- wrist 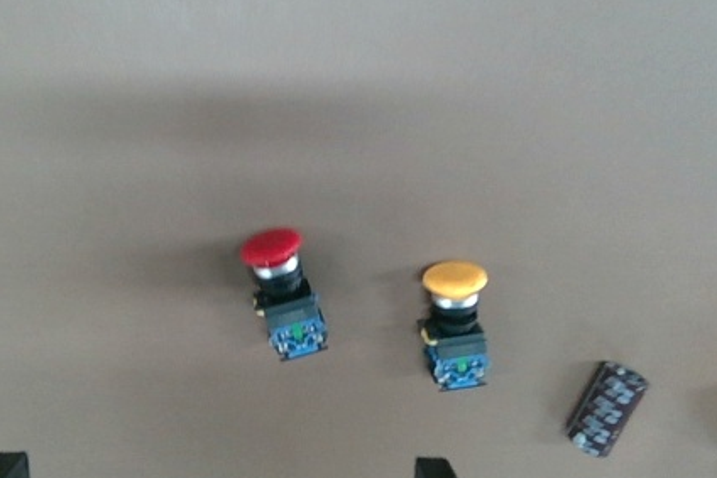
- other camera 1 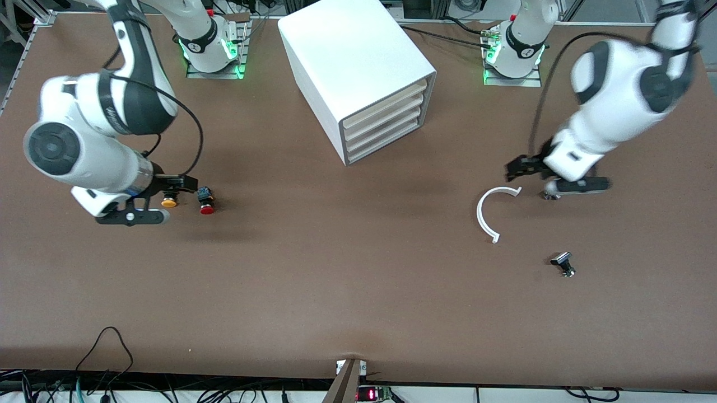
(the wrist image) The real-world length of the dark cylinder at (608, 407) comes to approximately 6.5 centimeters.
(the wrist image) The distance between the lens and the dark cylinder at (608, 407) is 44.4 centimeters.
